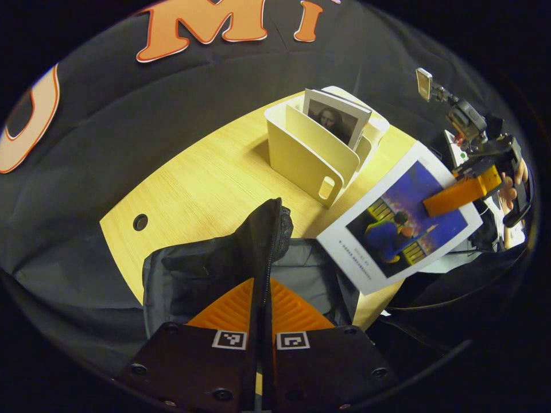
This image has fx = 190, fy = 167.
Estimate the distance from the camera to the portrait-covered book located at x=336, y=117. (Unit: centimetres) The camera is 38.3 cm from the portrait-covered book located at x=336, y=117.
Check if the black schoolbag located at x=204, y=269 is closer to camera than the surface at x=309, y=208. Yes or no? Yes
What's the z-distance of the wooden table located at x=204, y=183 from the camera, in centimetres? It's about 50.6 cm away.
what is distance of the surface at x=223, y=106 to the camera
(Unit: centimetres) Its depth is about 53.4 cm.
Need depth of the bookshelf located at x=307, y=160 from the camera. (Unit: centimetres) About 39.5 cm.
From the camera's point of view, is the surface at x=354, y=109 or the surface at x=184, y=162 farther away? the surface at x=184, y=162
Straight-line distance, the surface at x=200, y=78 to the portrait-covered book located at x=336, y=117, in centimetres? Close to 38.4 cm.
